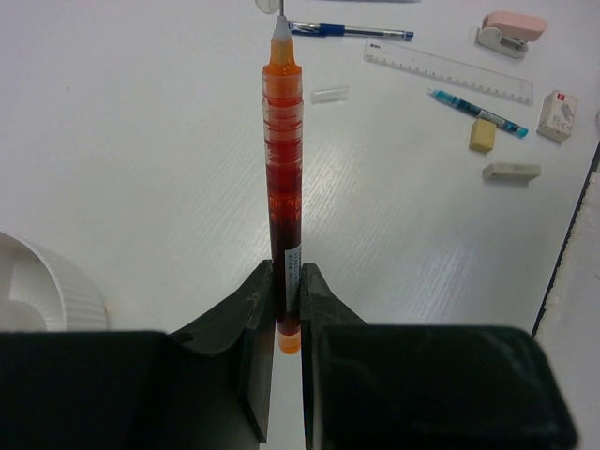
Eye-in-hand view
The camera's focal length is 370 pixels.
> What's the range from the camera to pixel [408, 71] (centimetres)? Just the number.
41.7
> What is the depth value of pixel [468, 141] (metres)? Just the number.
0.401
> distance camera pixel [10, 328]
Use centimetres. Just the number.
22.8
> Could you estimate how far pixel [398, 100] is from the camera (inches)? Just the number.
15.9
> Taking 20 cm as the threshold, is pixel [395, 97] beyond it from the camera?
yes
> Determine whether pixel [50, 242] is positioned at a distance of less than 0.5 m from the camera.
yes
